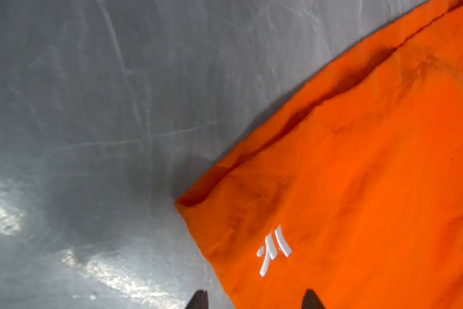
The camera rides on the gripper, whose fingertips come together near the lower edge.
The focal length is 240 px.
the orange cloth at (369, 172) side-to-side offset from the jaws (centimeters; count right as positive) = 8.7
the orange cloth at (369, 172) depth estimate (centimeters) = 18.1
